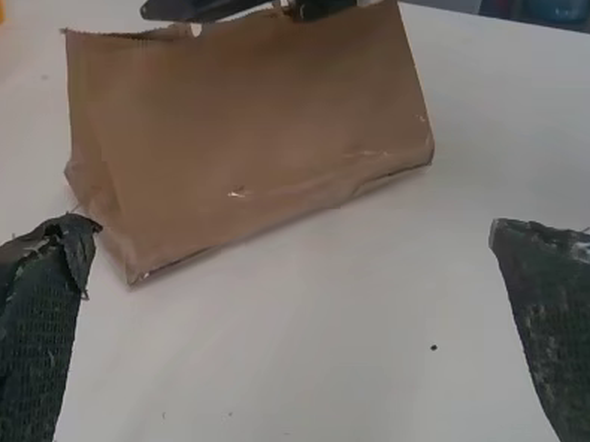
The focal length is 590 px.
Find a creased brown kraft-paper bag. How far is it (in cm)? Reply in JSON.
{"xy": [223, 133], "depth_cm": 30.7}
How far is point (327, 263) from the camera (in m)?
0.333
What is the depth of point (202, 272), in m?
0.331
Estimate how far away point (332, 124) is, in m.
0.331
